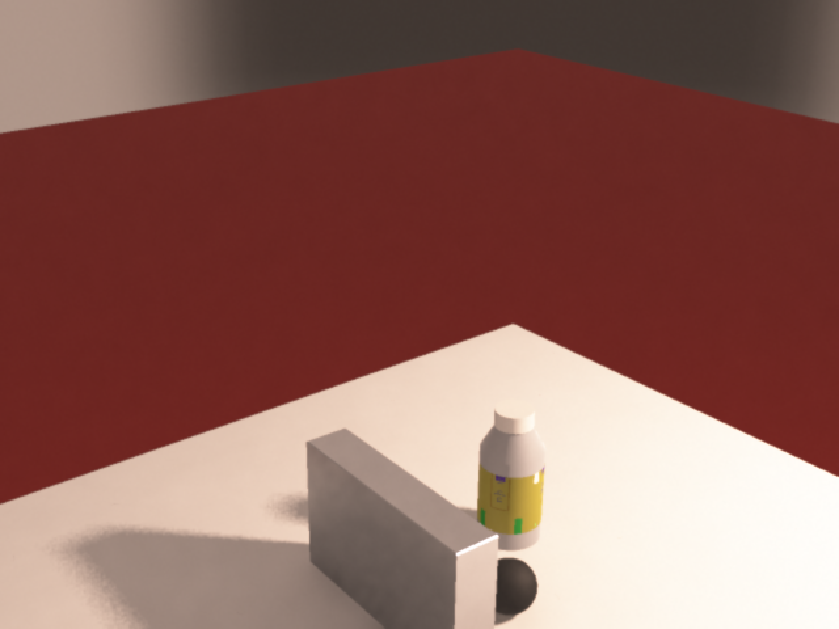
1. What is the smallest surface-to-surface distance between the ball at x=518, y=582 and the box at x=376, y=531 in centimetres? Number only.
2.9
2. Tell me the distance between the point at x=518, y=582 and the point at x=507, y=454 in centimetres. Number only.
10.1
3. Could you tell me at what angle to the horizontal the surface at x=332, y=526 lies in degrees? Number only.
90
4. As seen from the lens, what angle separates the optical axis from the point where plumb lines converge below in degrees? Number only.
66
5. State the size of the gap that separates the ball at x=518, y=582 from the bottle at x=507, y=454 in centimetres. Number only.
5.0
